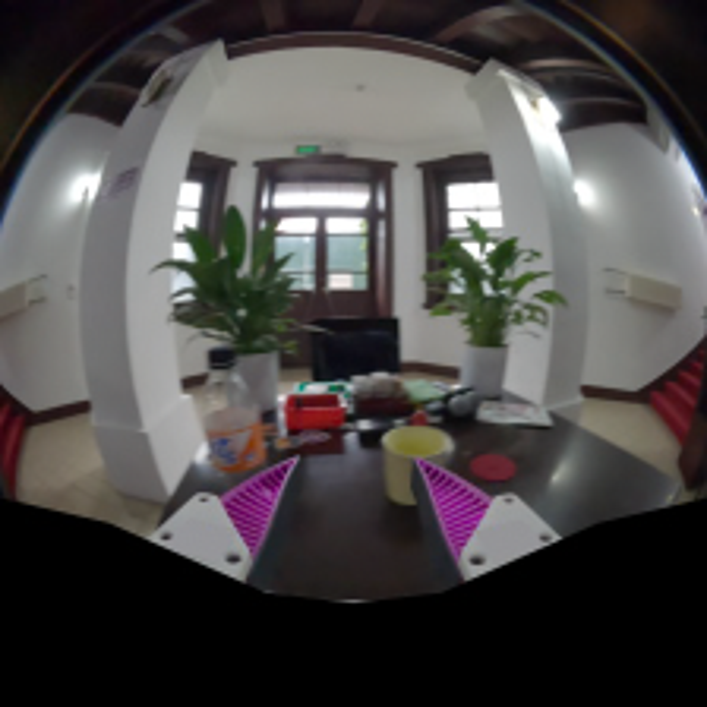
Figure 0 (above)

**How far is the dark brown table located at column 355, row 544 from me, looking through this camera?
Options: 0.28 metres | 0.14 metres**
0.28 metres

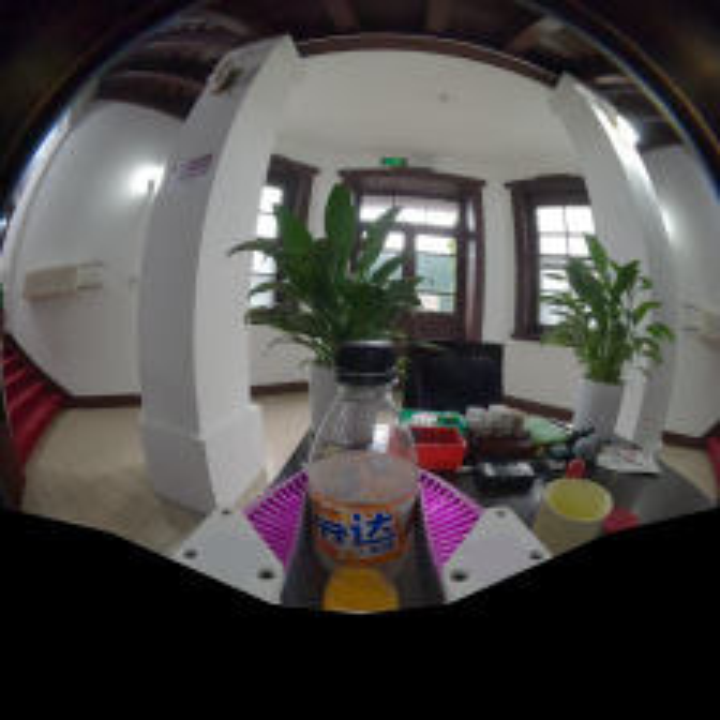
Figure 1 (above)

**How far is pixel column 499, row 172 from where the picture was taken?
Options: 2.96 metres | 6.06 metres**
2.96 metres

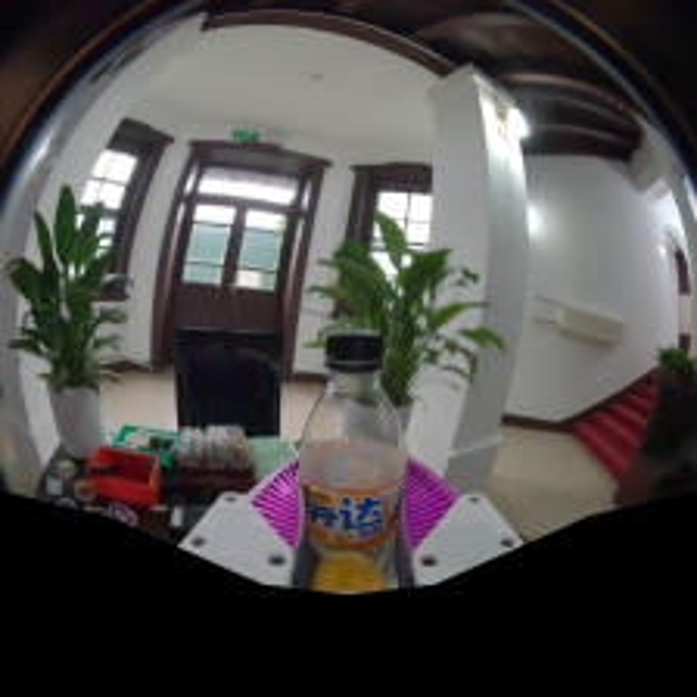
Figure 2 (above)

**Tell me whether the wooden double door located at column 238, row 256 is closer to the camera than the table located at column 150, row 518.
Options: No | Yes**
No

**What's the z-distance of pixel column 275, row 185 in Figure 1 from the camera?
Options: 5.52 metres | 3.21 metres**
3.21 metres

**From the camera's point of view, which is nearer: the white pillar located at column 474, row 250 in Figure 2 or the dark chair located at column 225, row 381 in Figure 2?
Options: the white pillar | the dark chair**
the dark chair

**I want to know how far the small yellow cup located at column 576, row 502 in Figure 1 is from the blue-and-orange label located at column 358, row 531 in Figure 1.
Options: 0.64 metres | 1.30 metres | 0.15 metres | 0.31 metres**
0.31 metres

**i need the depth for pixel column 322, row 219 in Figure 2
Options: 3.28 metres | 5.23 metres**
3.28 metres

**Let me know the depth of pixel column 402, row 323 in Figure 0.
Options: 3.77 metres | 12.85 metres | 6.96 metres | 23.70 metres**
3.77 metres

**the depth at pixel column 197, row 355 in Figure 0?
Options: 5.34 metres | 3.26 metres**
3.26 metres

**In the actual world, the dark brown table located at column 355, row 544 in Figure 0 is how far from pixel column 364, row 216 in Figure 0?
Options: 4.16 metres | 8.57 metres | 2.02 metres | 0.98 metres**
4.16 metres

